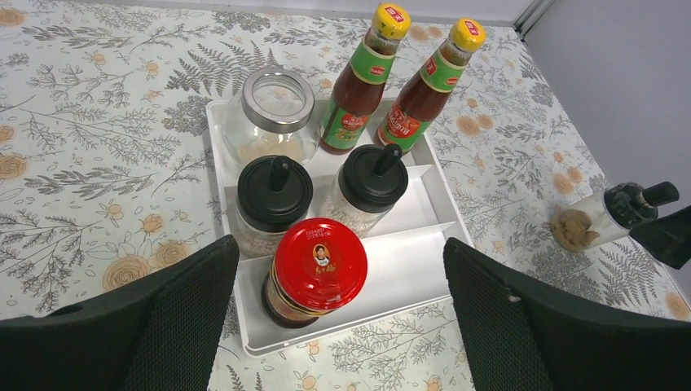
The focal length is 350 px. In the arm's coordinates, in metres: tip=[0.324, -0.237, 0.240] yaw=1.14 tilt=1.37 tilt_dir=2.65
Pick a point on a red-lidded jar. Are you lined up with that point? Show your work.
Red-lidded jar: pixel (315, 278)
Going straight down, the gripper lands at: (299, 292)
Offset right in the picture ≈ 0.009 m
Offset up in the picture ≈ 0.010 m
Picture right, in the arm's axes = (cos(yaw), sin(yaw)) = (cos(1.14), sin(1.14)) = (0.418, 0.909)
Picture up, in the arm's axes = (-sin(yaw), cos(yaw)) = (-0.909, 0.418)
Move = offset right × picture right + offset up × picture up = 0.009 × (0.418, 0.909) + 0.010 × (-0.909, 0.418) = (-0.005, 0.012) m
Goal = tip + move = (0.324, -0.237) + (-0.005, 0.012) = (0.319, -0.225) m
Distance to move = √((-0.005)² + 0.012²) = 0.013 m
Lined up (within 0.02 m)? 0.013 < 0.02, so yes
